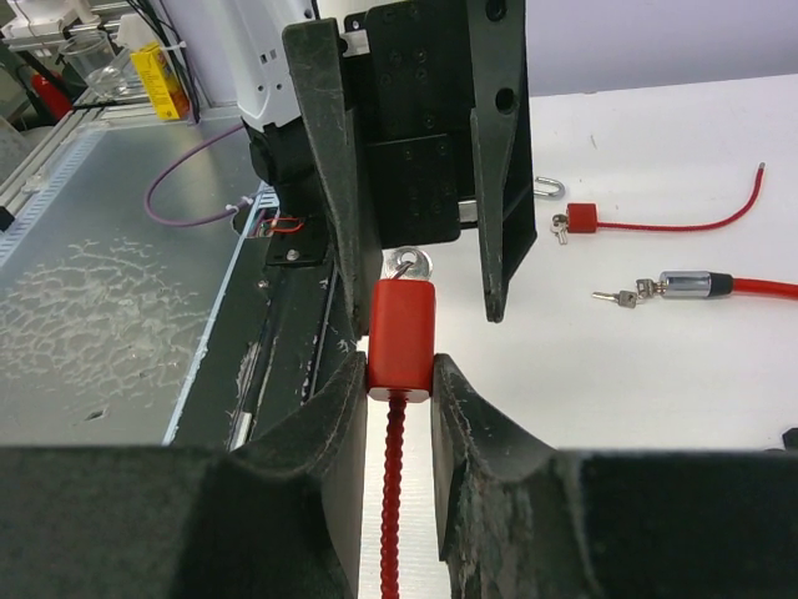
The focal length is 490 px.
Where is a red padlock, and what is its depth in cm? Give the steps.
Position in the image: (403, 302)
Opposite edges: (398, 395), (404, 280)
Apparent size = √((404 - 398)² + (395 - 280)²) = 115 px
Actual size ≈ 3.1 cm
Depth = focal length × actual size / apparent size = 490 × 3.1 / 115 = 13.2 cm
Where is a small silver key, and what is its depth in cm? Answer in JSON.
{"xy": [625, 298], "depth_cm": 47.7}
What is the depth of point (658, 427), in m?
0.399
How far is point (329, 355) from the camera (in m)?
0.493
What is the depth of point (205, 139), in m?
0.774
